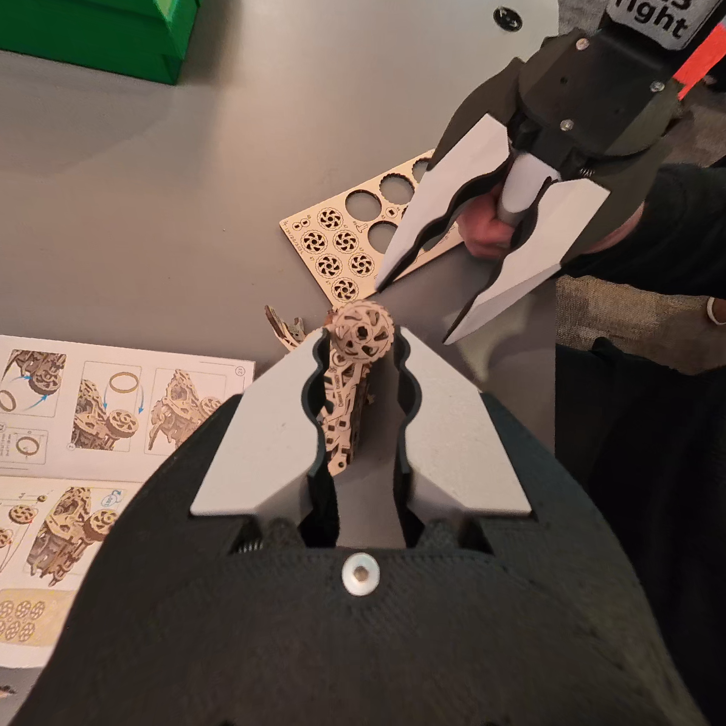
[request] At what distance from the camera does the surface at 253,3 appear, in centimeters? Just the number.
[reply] 29.5
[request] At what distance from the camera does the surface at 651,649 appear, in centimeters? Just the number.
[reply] 4.5
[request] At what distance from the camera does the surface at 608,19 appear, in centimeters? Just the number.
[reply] 14.2
